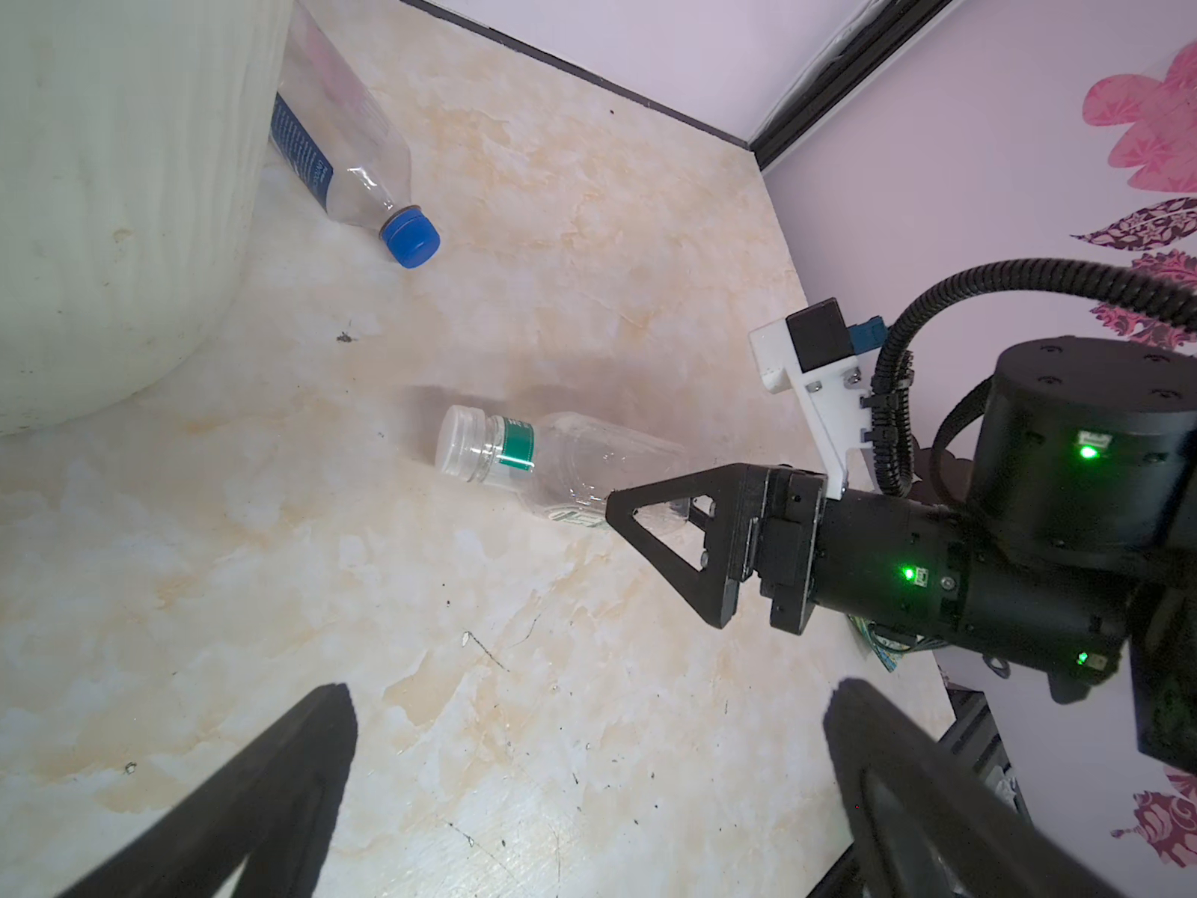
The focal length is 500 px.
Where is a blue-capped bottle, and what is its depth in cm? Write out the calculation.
Position in the image: (337, 138)
Endpoints: (300, 177), (384, 114)
Span in pixels = sqrt((384 - 300)**2 + (177 - 114)**2) = 105 px
Physical span ~ 6.3 cm
Distance = focal length * physical span / span in pixels = 500 * 6.3 / 105 = 30.0 cm
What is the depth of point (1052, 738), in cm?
54.6
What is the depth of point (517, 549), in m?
0.32
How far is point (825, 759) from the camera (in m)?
0.42
